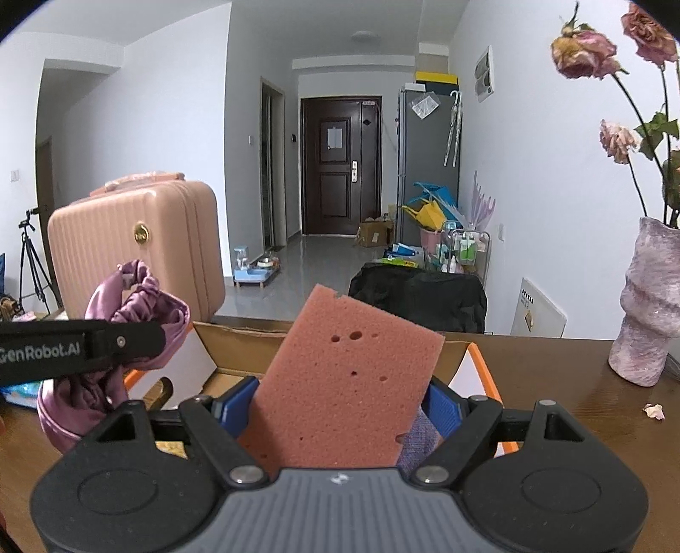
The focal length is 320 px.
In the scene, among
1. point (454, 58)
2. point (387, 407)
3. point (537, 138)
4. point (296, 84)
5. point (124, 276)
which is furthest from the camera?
point (296, 84)

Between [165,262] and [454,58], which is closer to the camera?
[165,262]

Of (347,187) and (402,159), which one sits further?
(347,187)

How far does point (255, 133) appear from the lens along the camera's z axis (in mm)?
2771

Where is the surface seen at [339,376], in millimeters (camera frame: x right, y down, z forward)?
(-1, 28, 124)

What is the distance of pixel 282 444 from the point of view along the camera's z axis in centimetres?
11.3

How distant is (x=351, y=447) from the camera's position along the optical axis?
0.372 ft

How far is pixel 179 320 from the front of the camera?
0.575ft

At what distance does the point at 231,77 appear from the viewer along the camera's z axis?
2061 millimetres

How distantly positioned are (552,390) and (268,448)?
372 mm

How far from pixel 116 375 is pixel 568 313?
3.728 ft

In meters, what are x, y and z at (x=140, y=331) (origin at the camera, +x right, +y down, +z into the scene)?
(-0.098, 0.012, 0.132)

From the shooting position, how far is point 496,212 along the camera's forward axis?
1602mm

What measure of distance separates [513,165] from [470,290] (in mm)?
828

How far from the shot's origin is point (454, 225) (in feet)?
6.611

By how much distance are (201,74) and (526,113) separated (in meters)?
2.469

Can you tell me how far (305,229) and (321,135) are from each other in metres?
1.434

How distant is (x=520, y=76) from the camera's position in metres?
1.011

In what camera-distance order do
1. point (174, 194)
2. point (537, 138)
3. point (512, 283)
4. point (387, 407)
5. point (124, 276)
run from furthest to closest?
point (512, 283) → point (537, 138) → point (174, 194) → point (124, 276) → point (387, 407)

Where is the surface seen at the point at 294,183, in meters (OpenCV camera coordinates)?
(-0.638, -1.702, 4.101)

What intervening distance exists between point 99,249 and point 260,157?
10.146ft

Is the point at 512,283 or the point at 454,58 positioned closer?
the point at 512,283

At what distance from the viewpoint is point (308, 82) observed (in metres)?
3.645
